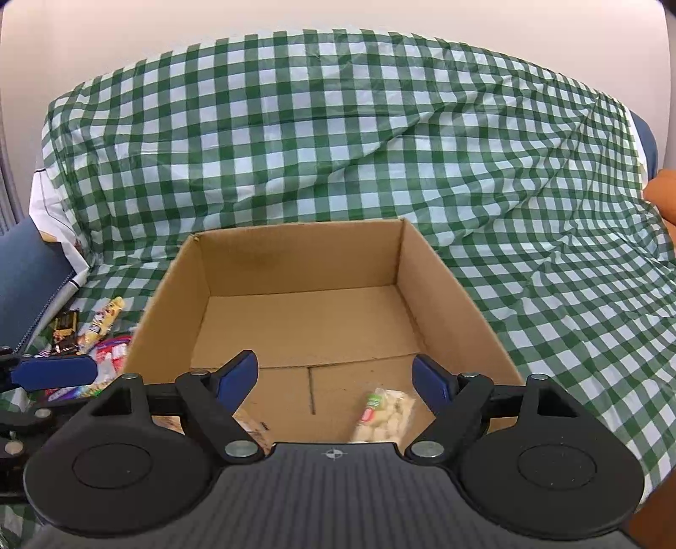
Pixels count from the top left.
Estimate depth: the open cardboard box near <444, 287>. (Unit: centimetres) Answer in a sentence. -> Seen from the camera, the open cardboard box near <444, 287> lies at a depth of 29.6 cm.
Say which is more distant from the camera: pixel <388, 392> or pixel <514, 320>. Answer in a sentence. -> From the camera's viewpoint, the farther of pixel <388, 392> and pixel <514, 320> is pixel <514, 320>.
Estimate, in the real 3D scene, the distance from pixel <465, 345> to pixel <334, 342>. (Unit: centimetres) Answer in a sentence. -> The vector from pixel <465, 345> to pixel <334, 342> has a length of 15.2 cm.
